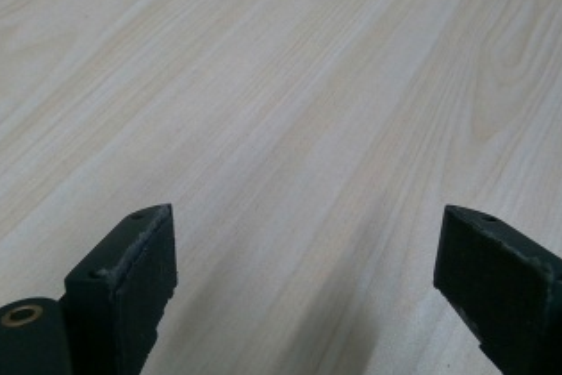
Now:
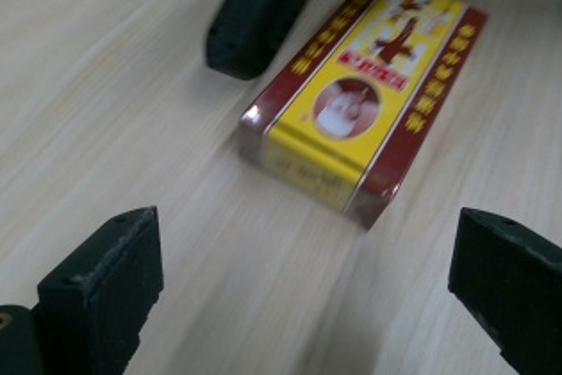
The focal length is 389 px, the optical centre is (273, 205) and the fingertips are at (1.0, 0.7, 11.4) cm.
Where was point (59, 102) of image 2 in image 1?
[102, 54]
